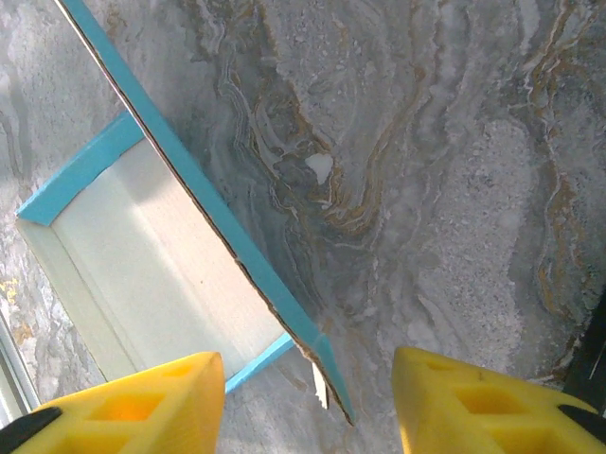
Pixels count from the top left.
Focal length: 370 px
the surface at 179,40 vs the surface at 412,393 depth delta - 212 mm
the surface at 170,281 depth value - 278 mm
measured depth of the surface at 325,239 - 255 mm
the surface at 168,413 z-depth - 63 mm
